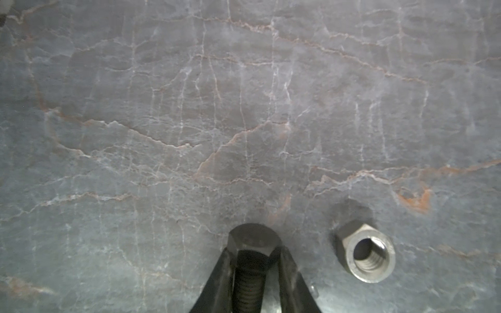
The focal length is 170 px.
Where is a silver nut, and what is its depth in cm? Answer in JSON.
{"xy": [364, 247], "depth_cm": 9.4}
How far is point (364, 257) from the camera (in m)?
0.093
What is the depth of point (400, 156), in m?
0.098
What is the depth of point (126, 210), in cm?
10.6
